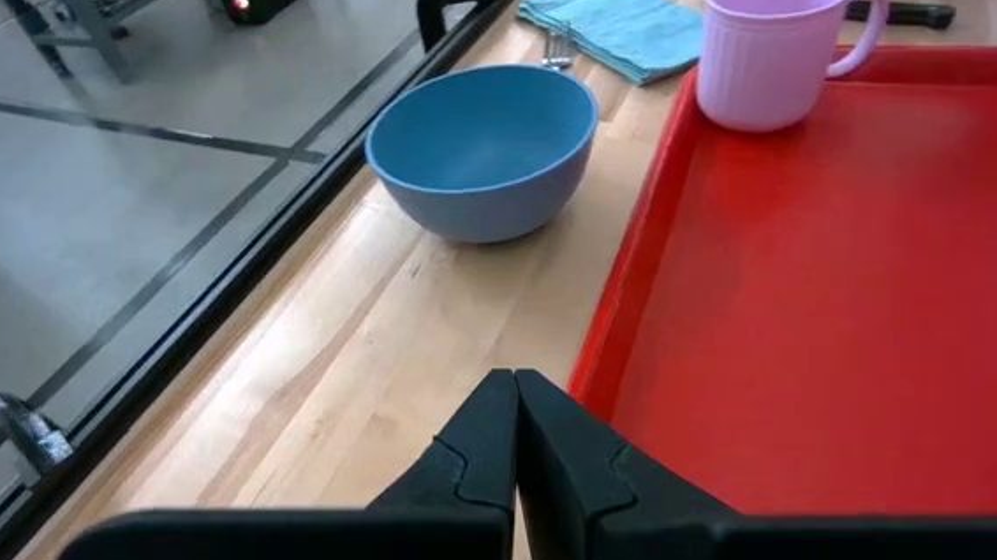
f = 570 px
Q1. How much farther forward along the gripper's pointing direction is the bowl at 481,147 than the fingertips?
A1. 359 millimetres

